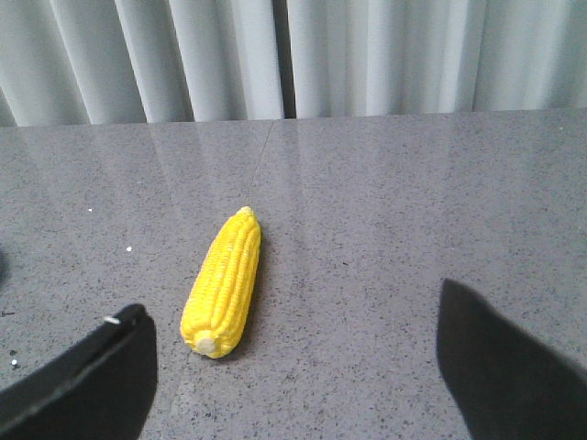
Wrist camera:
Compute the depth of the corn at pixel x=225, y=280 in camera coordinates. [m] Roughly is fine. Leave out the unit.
0.36

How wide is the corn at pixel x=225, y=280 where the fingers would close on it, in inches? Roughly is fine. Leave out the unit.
2

